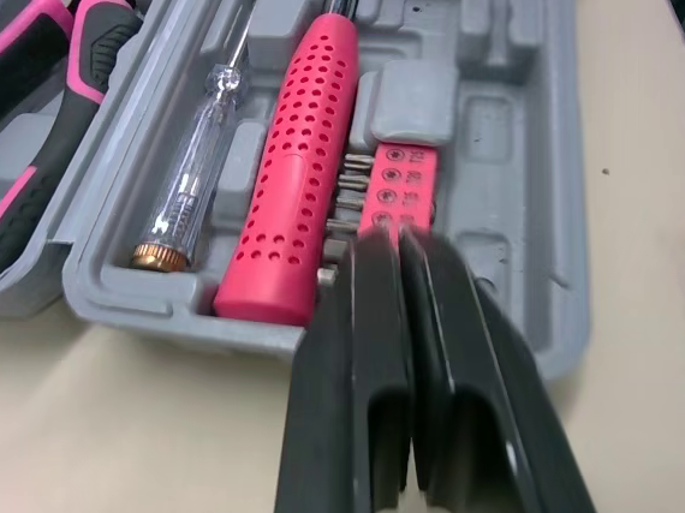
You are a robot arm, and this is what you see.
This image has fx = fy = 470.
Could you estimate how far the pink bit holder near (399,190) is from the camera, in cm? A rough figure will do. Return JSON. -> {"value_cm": 11}
